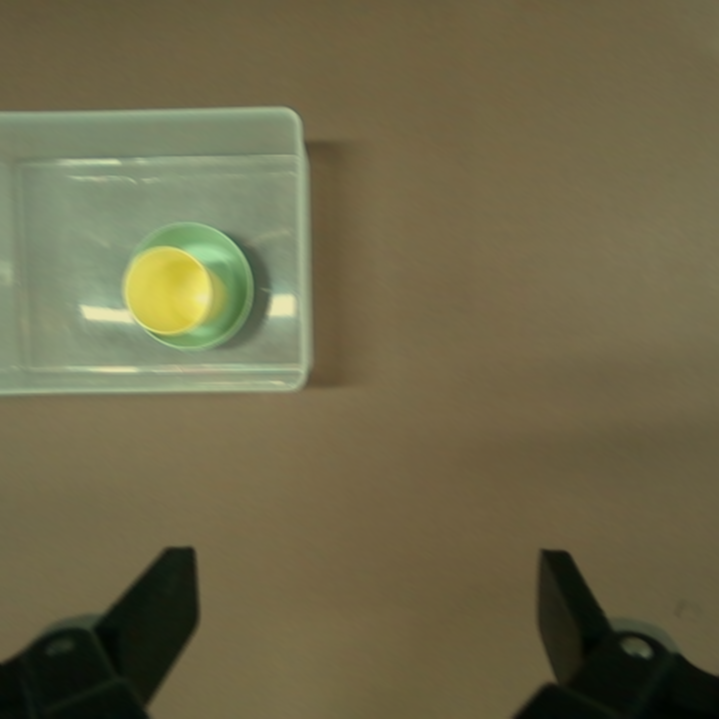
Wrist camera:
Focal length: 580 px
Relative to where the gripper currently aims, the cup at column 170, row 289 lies 8.1 inches left and 3.9 inches up.
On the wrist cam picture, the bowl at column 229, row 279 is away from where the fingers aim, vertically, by 4.3 inches up.
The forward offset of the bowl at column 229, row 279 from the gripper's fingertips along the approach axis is 15.6 inches.
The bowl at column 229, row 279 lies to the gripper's left.
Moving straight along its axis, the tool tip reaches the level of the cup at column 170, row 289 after 14.9 inches.
